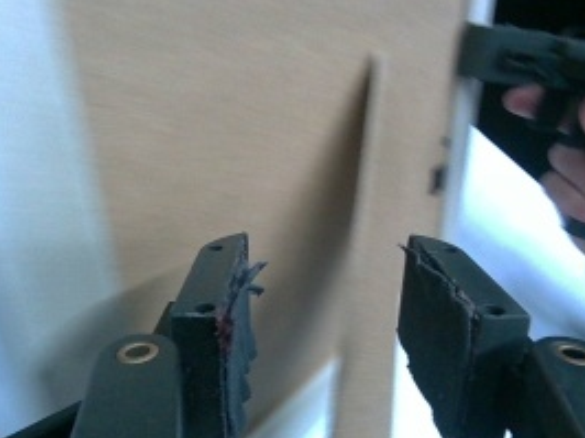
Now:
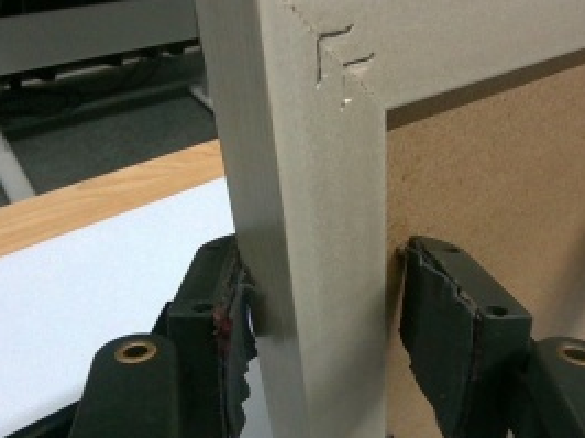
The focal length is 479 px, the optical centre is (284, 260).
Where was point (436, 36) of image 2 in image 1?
out of view
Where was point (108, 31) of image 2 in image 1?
out of view
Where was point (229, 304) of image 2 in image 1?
on the gripper
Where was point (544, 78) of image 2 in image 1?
out of view
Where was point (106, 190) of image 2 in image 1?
out of view
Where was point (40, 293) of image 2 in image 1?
out of view
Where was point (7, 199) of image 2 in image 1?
out of view
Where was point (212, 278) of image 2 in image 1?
on the gripper
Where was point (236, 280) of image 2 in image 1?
on the gripper
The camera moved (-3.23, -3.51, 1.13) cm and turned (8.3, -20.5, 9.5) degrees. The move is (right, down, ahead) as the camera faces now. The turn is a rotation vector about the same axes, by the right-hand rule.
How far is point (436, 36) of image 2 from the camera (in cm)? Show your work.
In image 1: out of view, so can't triangulate
Estimated depth ~ 7.8 cm
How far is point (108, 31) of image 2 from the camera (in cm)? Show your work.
In image 1: out of view, so can't triangulate
Estimated depth ~ 155.4 cm
